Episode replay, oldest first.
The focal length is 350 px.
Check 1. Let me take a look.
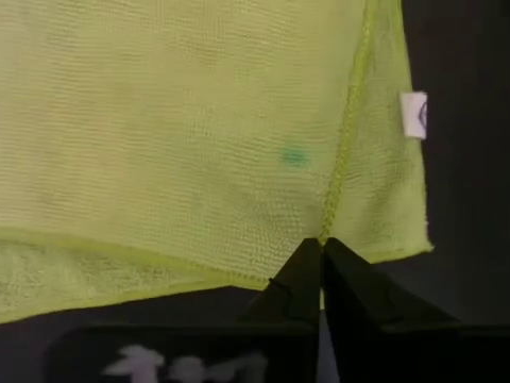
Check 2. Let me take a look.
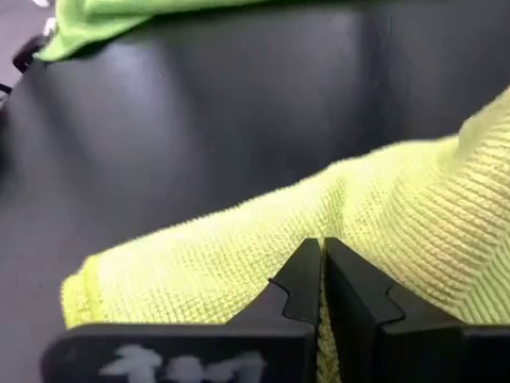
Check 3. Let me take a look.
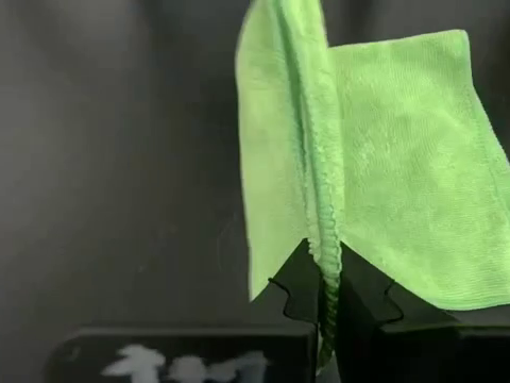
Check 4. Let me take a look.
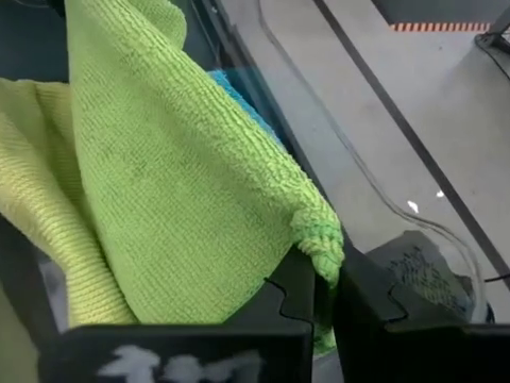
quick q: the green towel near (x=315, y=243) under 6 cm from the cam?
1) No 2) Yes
1
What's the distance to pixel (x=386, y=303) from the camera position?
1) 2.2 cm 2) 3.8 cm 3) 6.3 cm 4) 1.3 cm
3
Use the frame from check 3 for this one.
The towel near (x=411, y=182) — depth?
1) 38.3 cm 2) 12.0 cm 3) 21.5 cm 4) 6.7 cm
3
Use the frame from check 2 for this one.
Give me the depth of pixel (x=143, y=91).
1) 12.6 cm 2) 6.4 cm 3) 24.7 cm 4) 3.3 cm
3
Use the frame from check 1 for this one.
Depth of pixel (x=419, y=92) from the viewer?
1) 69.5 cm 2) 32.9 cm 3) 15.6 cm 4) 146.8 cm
3
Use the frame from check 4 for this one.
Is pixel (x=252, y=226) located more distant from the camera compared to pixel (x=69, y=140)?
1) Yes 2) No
2
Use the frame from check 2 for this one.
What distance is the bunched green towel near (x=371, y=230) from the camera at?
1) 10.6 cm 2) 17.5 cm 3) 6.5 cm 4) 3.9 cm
1
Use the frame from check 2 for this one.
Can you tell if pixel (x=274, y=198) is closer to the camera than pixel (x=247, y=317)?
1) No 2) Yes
1
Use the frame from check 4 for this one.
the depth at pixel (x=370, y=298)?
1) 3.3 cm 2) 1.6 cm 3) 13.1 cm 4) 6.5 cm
4
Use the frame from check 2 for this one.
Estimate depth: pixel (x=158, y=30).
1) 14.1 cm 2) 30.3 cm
2
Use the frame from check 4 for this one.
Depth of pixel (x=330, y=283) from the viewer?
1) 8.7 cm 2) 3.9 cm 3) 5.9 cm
1
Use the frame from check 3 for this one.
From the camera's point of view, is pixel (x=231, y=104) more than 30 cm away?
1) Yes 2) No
2
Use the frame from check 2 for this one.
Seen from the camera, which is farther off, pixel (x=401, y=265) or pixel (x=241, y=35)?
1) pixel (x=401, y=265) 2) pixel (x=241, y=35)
2
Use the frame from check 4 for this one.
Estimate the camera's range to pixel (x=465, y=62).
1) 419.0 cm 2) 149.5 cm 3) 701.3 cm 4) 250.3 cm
2
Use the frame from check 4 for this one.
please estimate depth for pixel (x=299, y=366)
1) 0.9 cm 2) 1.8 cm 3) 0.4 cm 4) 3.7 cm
4
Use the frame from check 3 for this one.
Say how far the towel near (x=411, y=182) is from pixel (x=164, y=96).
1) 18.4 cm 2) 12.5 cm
1
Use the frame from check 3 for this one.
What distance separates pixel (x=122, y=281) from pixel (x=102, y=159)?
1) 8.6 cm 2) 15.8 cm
1
